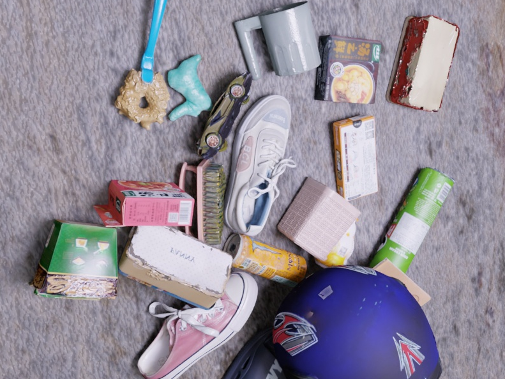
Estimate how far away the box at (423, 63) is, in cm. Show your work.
Opposite edges: (434, 15), (411, 108)
Physical size ≈ 17.6 cm
Size in the image = sqrt((434 - 411)^2 + (108 - 15)^2) = 96 px
Focal length ≈ 590 px
Distance from the camera = focal length * physical size / size in the image = 590 * 17.6 / 96 = 108.2 cm
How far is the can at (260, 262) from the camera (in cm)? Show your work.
Opposite edges: (223, 245), (306, 273)
Physical size ≈ 15.2 cm
Size in the image = sqrt((306 - 223)^2 + (273 - 245)^2) = 88 px
Distance from the camera = focal length * physical size / size in the image = 590 * 15.2 / 88 = 101.9 cm
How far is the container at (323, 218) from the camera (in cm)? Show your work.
Opposite edges: (335, 191), (295, 244)
Physical size ≈ 11.7 cm
Size in the image = sqrt((335 - 295)^2 + (244 - 191)^2) = 66 px
Distance from the camera = focal length * physical size / size in the image = 590 * 11.7 / 66 = 104.6 cm
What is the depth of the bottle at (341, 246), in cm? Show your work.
Opposite edges: (315, 261), (356, 221)
Physical size ≈ 10.6 cm
Size in the image = sqrt((356 - 315)^2 + (261 - 221)^2) = 57 px
Distance from the camera = focal length * physical size / size in the image = 590 * 10.6 / 57 = 109.7 cm
